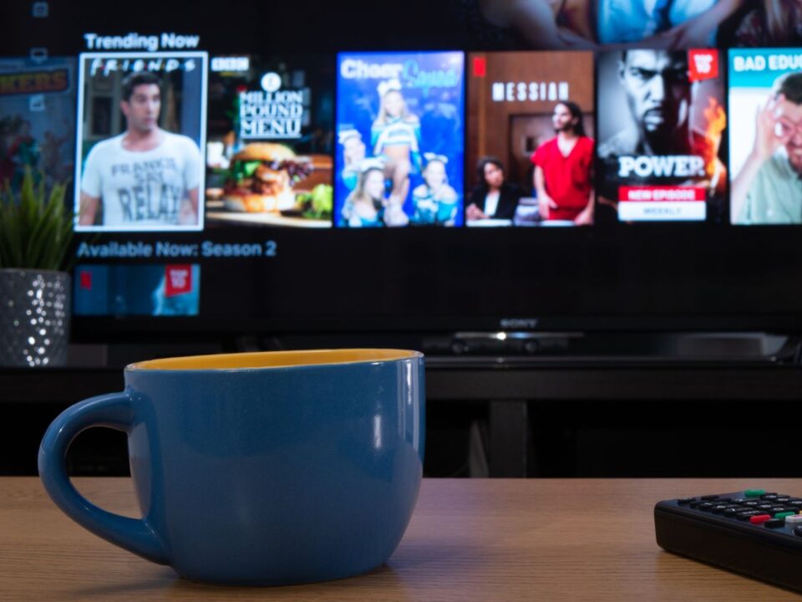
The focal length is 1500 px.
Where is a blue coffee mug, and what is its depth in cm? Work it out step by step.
Position in the image: (259, 461)
Opposite edges: (41, 478), (423, 452)
Size in pixels = √((423 − 41)² + (478 − 452)²) = 383 px
Physical size ≈ 13.5 cm
Distance from the camera = focal length × physical size ÷ size in pixels = 1500 × 13.5 ÷ 383 = 52.9 cm
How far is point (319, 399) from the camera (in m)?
0.528
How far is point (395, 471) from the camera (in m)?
0.538
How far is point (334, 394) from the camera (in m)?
0.529
